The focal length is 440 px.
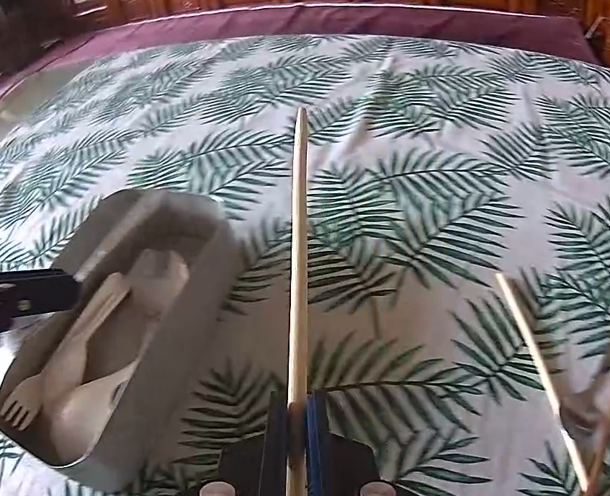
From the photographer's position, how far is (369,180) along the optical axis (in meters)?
0.381

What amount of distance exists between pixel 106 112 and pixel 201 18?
83.4 cm

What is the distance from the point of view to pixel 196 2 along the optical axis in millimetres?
1327

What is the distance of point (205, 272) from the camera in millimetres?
276

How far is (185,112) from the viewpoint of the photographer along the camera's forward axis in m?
0.530

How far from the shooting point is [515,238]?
0.314 m

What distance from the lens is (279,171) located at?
40.8 centimetres

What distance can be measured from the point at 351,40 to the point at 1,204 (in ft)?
1.770

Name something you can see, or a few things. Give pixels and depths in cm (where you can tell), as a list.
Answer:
- grey tray (183, 330): 25.9 cm
- pale wooden chopstick (299, 257)

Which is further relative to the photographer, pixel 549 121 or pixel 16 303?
pixel 549 121

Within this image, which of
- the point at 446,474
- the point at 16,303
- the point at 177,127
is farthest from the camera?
the point at 177,127

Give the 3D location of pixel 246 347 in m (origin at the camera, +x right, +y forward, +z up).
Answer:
(-0.038, 0.283, -0.064)

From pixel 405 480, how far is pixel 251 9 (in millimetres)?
1322

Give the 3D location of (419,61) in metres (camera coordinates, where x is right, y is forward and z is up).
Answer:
(0.151, 0.543, 0.251)

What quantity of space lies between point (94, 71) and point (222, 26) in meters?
0.503

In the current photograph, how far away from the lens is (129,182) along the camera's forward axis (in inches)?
17.41

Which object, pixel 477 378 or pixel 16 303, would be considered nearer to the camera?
pixel 16 303

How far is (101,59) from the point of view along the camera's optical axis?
0.794 metres
